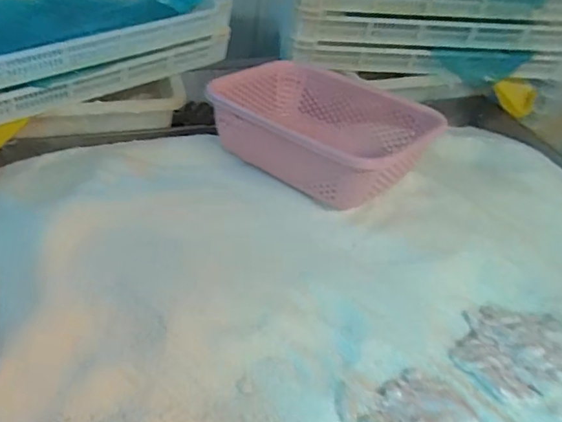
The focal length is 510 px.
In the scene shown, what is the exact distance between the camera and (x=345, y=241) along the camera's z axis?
64.1 centimetres

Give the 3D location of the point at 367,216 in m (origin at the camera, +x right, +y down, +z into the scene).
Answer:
(0.106, 0.007, 0.667)

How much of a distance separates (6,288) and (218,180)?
0.970ft

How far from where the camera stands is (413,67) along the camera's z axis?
0.775 meters

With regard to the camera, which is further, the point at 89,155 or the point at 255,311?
the point at 89,155

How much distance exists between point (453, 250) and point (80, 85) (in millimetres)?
521

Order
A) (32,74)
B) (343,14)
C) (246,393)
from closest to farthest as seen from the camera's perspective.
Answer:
1. (246,393)
2. (32,74)
3. (343,14)

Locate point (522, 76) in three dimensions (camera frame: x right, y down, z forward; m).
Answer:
(0.347, -0.198, 0.802)

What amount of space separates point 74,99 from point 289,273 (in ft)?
1.187

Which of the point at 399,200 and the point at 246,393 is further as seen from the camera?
the point at 399,200

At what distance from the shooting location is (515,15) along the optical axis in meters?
0.725

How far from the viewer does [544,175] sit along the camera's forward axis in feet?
2.479

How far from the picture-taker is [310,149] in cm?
62.3

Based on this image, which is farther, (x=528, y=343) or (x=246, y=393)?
(x=528, y=343)

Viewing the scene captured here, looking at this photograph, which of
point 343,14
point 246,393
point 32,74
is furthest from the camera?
point 343,14

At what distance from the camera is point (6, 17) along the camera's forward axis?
2.029 ft

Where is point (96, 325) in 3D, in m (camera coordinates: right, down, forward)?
(-0.209, 0.130, 0.551)

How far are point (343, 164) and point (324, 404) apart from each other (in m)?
0.266

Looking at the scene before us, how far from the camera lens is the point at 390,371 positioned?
0.540 meters

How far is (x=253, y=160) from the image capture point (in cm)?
69.1

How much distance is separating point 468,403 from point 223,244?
298 millimetres

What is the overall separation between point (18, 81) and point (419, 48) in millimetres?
541

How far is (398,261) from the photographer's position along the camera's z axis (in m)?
0.642
